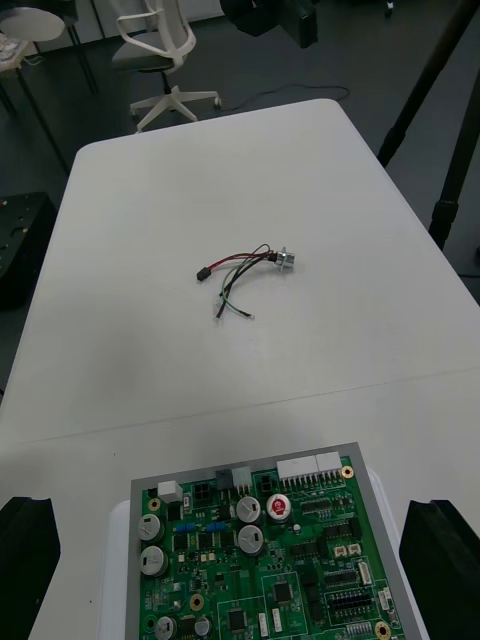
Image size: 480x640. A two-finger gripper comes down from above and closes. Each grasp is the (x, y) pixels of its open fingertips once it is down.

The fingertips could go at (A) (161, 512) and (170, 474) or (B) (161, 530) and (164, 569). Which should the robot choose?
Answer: A

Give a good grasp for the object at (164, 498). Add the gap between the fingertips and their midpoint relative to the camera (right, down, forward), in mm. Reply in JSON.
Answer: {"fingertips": [[174, 510], [176, 477]], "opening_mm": 25, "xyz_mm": [-47, 139, 314]}

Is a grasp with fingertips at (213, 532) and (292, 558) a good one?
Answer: Yes

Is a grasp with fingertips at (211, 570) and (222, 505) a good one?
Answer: No

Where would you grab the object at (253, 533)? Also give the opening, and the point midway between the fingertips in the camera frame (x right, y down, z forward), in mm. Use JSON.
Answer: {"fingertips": [[249, 577], [256, 510]], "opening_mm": 44, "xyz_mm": [14, 163, 287]}

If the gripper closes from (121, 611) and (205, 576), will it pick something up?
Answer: No

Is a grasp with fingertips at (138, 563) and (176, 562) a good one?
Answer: Yes

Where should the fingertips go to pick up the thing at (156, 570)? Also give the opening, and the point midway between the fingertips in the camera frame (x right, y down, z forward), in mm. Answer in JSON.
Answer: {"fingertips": [[149, 595], [165, 533]], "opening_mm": 40, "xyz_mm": [-57, 179, 287]}

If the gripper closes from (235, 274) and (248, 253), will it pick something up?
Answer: No

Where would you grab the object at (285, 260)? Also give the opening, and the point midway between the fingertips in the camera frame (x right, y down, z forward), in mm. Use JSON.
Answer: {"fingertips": [[264, 270], [274, 249]], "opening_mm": 55, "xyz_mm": [61, -106, 685]}

